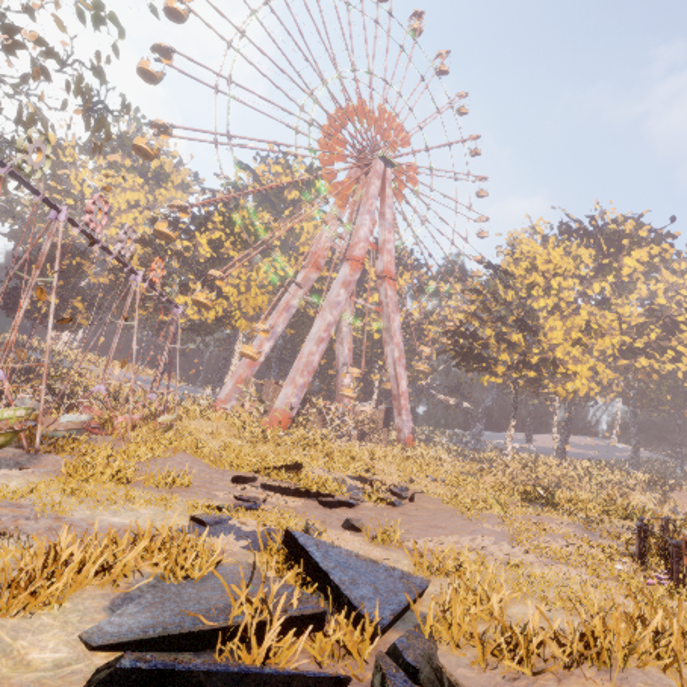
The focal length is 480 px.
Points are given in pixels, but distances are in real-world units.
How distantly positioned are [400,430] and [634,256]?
3309 centimetres

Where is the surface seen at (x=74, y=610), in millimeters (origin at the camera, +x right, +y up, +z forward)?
(-2297, -2273, 4734)

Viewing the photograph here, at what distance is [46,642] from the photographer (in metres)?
4.14

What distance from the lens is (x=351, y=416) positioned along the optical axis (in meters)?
43.0

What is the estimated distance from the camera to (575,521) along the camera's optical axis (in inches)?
612

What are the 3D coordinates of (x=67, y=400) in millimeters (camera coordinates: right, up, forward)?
(-16241, -3101, 31062)

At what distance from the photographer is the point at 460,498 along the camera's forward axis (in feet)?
56.2

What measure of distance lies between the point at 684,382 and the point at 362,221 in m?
60.2

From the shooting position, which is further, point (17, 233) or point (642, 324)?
point (17, 233)

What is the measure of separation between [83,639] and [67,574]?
2.28 feet

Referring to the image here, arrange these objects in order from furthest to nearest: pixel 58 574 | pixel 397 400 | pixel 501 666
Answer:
pixel 397 400, pixel 58 574, pixel 501 666

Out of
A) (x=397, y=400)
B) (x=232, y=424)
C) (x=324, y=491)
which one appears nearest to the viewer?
(x=324, y=491)

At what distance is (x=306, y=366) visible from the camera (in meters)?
37.0

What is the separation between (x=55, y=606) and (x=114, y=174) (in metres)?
82.5

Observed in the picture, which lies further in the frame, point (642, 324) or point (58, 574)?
point (642, 324)

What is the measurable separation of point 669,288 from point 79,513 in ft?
265

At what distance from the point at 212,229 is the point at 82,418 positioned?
108 feet

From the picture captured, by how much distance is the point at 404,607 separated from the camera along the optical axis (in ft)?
17.8

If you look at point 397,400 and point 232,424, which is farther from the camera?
point 397,400

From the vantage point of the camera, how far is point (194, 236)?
45.6 metres

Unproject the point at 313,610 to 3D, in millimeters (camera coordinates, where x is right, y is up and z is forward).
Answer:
(-219, -2227, 4425)

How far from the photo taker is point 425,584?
622 centimetres

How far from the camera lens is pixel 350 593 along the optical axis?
5279 mm
